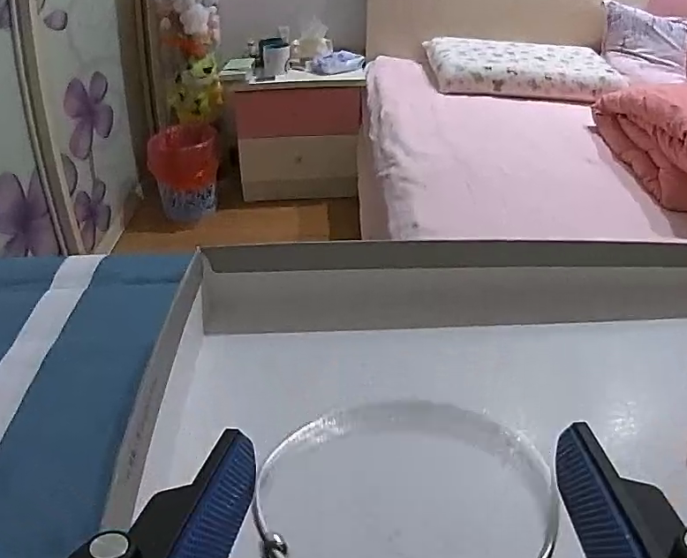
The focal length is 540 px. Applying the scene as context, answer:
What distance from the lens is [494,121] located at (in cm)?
141.3

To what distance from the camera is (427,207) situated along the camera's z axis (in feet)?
3.312

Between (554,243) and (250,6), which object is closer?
(554,243)

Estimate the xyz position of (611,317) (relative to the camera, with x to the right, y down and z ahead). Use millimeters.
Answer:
(137, 19, 256)

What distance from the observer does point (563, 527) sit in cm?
16.1

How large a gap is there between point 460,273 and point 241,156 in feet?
5.687

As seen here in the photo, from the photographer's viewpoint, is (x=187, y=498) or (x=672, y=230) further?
(x=672, y=230)

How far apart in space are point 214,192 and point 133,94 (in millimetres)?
525

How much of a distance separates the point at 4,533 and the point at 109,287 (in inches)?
6.18

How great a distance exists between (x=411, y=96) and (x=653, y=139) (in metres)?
0.743

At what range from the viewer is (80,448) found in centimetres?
19.7

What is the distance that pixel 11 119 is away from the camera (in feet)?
3.756

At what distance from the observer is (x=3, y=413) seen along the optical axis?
21.0cm

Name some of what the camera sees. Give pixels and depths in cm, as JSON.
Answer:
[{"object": "white shallow tray", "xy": [656, 373], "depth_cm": 21.8}]

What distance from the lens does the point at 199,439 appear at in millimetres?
201

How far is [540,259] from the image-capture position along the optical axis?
25.8 centimetres

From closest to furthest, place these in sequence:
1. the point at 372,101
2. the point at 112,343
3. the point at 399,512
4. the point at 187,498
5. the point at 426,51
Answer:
1. the point at 187,498
2. the point at 399,512
3. the point at 112,343
4. the point at 372,101
5. the point at 426,51

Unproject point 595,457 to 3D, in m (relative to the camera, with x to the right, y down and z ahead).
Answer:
(0.047, 0.034, 0.091)
